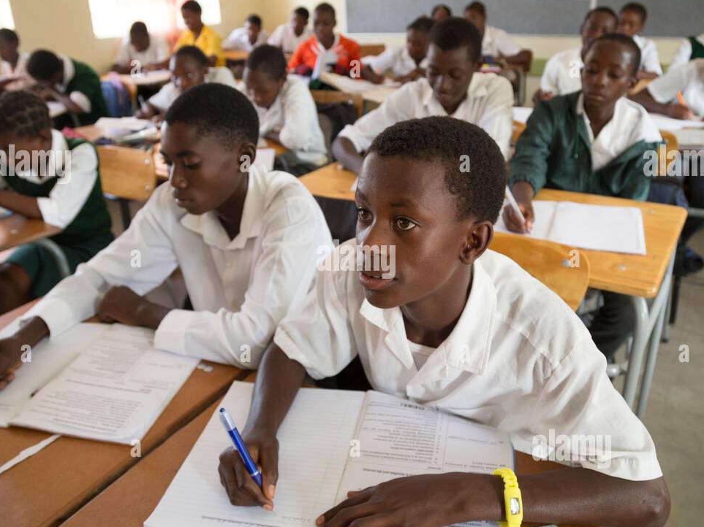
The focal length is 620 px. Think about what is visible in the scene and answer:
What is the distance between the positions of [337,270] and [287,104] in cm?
245

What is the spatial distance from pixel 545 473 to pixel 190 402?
0.62 m

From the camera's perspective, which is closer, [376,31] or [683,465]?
[683,465]

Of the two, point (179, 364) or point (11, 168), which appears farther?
point (11, 168)

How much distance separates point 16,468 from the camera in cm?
95

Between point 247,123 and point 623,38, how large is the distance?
1469mm

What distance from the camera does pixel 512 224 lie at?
1870 millimetres

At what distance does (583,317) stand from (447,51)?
1.33 meters

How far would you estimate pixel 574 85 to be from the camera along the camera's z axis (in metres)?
4.92

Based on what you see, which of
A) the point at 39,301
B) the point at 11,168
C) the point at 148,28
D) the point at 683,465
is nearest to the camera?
the point at 39,301

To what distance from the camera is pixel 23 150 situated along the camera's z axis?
7.39 feet

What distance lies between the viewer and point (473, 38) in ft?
8.77

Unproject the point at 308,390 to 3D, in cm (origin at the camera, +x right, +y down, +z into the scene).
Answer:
(-8, 23, 111)

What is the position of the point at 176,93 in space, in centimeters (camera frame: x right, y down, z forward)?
(-114, -110, 407)

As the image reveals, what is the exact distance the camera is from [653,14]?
238 inches

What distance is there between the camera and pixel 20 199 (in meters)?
2.24

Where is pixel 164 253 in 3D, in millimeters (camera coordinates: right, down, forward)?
(-498, -25, 1641)

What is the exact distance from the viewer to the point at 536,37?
6.71 m

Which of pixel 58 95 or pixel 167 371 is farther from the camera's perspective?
pixel 58 95

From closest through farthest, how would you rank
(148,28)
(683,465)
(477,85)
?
(683,465) → (477,85) → (148,28)

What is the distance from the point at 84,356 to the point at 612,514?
100 cm

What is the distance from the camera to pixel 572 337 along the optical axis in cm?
90

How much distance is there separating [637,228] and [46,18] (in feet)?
19.8
